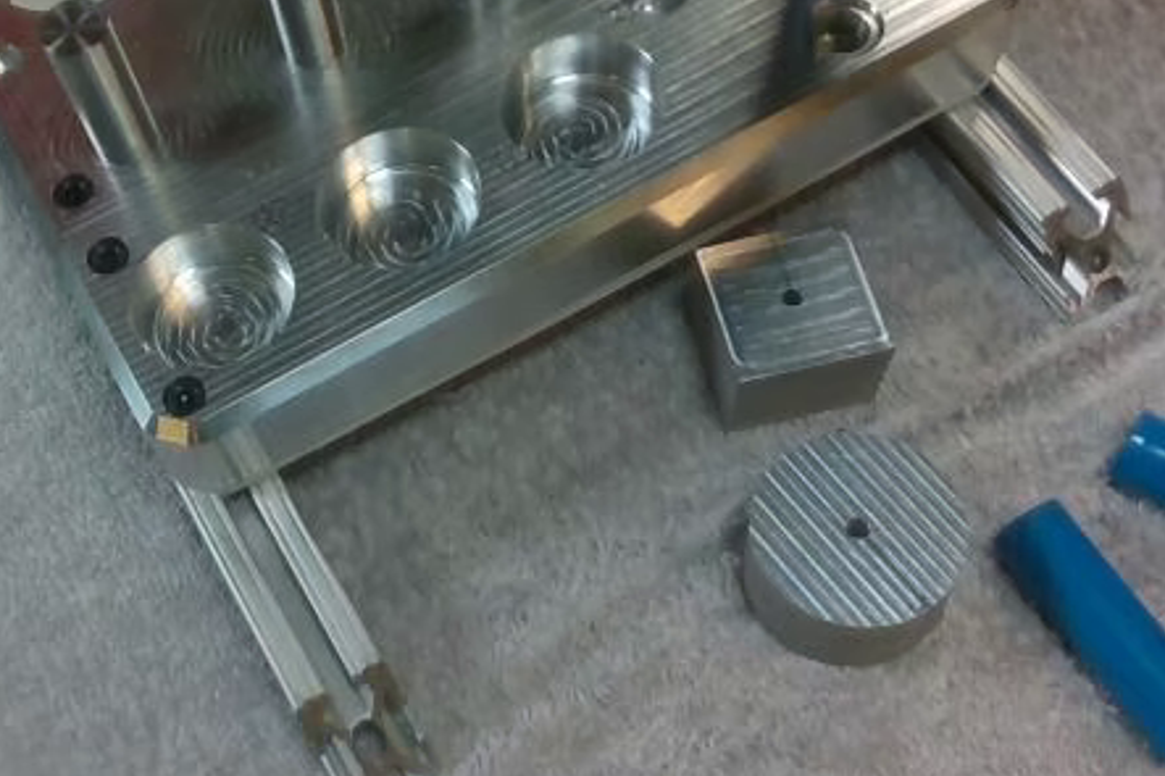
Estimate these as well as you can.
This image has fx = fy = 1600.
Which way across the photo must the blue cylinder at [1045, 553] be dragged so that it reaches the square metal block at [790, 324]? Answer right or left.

left

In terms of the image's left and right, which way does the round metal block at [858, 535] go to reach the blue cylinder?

right

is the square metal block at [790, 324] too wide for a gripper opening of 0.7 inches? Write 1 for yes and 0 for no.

1

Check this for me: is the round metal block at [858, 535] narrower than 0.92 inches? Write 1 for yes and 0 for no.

0

